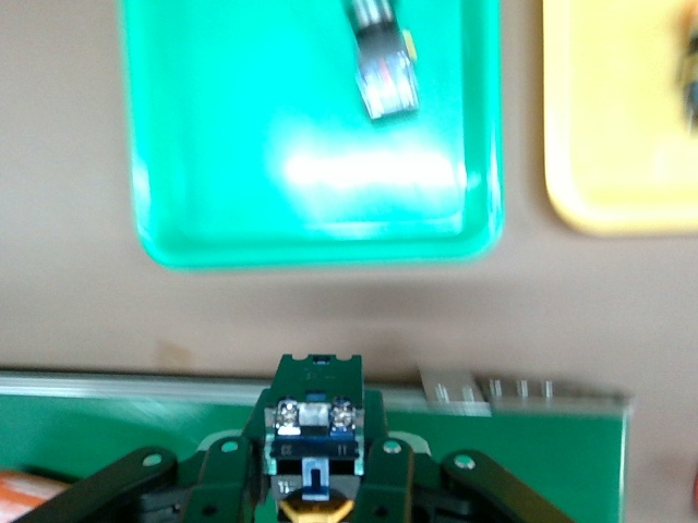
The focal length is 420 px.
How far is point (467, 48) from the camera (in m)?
0.280
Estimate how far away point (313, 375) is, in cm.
14.1
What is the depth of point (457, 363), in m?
0.304
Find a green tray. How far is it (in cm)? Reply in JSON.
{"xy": [263, 166], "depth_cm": 30.8}
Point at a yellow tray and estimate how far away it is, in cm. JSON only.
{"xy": [622, 153], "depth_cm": 28.0}
